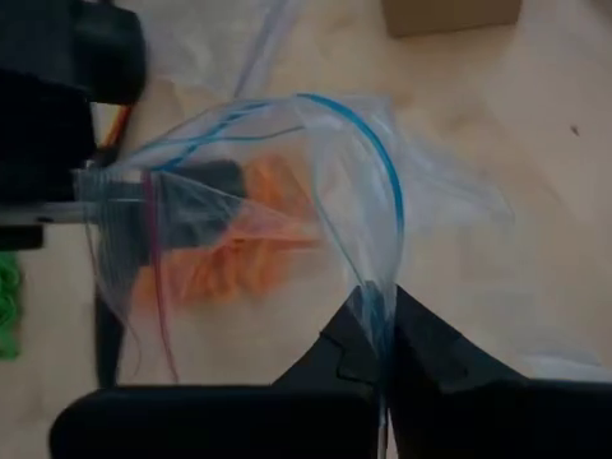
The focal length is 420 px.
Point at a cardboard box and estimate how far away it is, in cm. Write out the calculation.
Pixel: (431, 23)
Opposite edges: (385, 18), (517, 18)
Apparent span = 517 - 385 = 132 px
Real span ~ 10.1 cm
Distance from the camera = focal length * real span / apparent span = 420 * 10.1 / 132 = 32.1 cm
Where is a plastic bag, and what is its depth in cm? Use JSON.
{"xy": [213, 37], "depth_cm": 37.6}
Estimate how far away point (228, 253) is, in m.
0.28
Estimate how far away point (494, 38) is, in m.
0.32
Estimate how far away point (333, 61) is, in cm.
34.3
